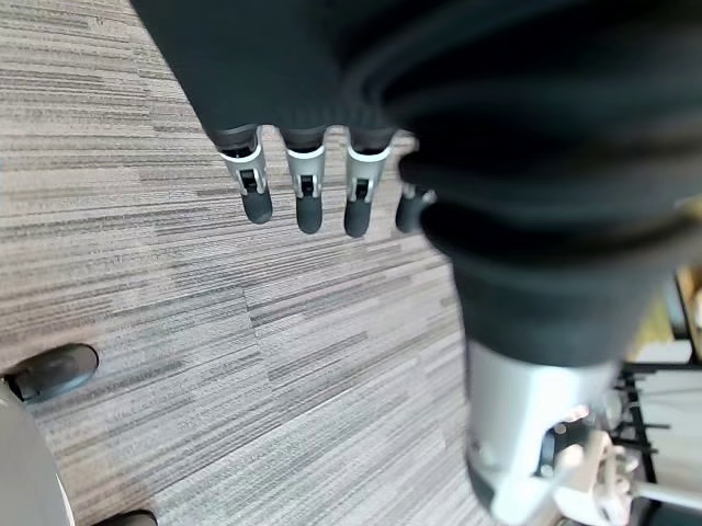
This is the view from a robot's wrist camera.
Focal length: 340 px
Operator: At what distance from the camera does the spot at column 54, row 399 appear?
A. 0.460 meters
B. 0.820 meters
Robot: A
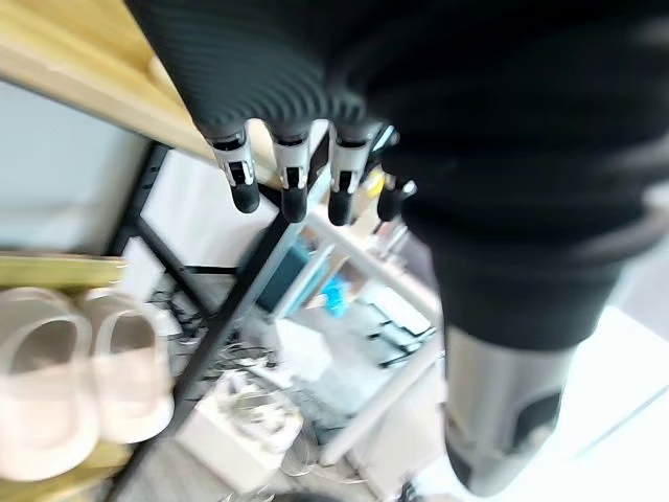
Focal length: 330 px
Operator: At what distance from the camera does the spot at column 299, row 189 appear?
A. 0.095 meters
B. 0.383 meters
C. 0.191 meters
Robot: C
